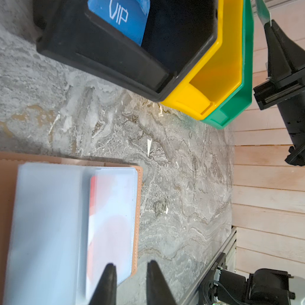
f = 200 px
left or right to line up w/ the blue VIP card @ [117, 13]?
left
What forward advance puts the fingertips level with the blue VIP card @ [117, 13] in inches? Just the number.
4.7
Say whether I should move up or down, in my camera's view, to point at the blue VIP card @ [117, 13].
up
